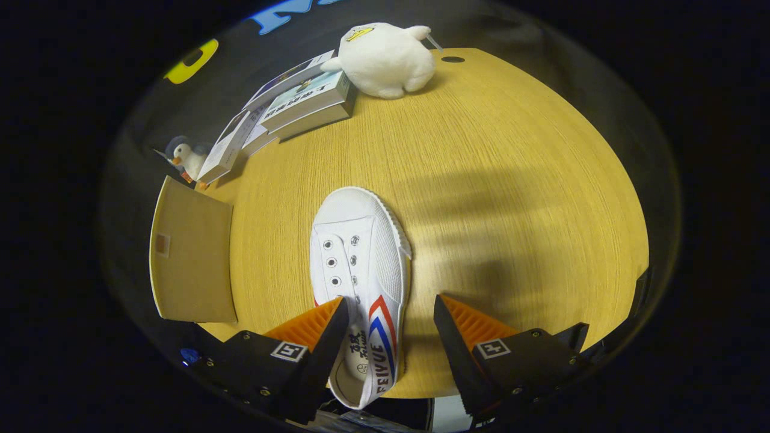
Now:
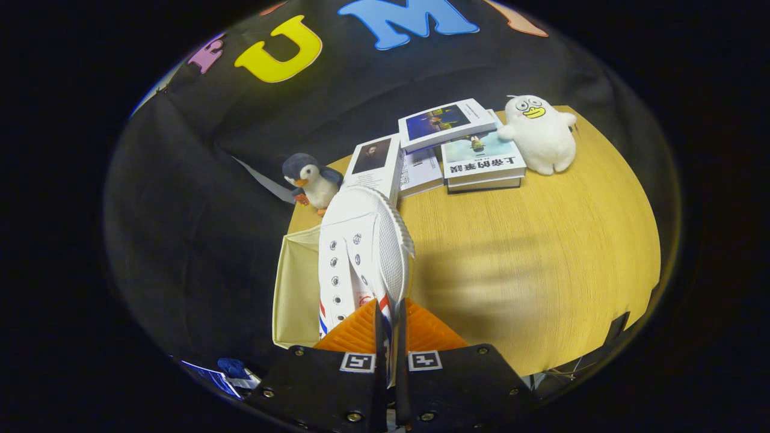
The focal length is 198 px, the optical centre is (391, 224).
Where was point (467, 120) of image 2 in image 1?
[305, 67]
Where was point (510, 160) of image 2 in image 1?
[322, 87]
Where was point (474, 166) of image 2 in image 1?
[285, 105]
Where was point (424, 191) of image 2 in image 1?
[264, 146]
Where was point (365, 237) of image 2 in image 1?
moved
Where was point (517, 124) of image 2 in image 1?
[342, 51]
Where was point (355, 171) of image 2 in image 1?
[218, 141]
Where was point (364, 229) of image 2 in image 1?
moved
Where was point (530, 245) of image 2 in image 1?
[336, 183]
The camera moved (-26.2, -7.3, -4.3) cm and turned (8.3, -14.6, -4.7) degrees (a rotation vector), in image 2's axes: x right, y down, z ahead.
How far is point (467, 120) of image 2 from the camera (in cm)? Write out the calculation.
In image 1: (305, 67)
Lens distortion: too large to triangulate
Depth by eye ~ 39.2 cm
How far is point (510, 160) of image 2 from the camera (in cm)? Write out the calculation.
In image 1: (322, 87)
Lens distortion: too large to triangulate
Depth by eye ~ 32.4 cm
